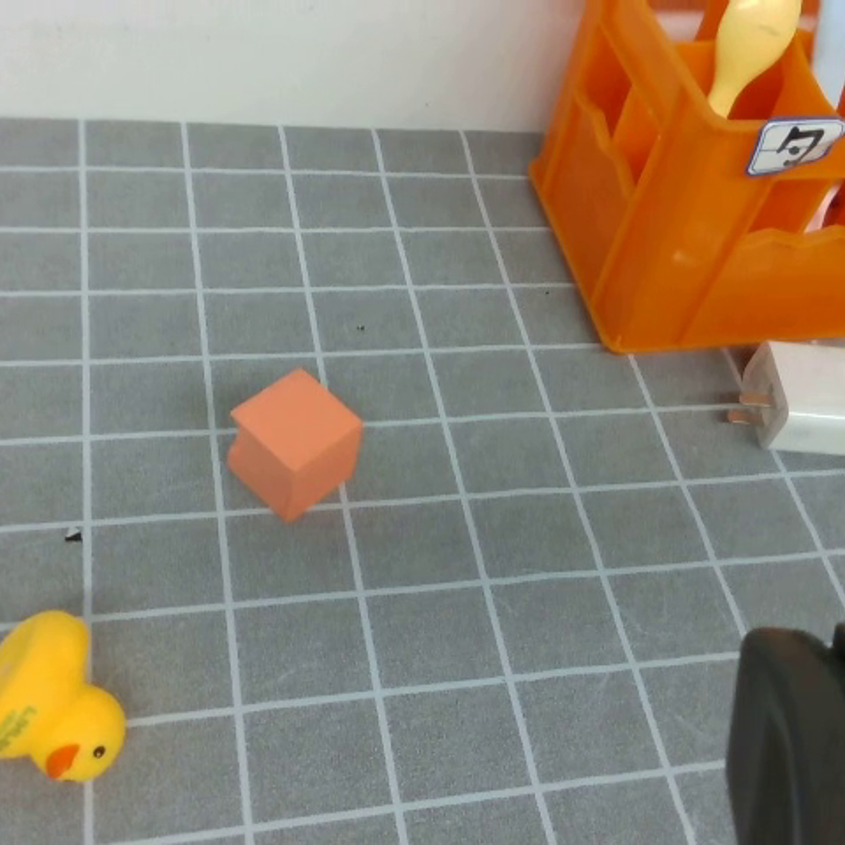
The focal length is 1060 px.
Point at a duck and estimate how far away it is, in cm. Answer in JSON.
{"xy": [34, 705], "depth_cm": 31.4}
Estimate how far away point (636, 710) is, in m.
0.388
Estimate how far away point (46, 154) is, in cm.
51.5
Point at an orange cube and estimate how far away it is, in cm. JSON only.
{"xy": [293, 453], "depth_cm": 38.6}
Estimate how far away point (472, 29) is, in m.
0.533
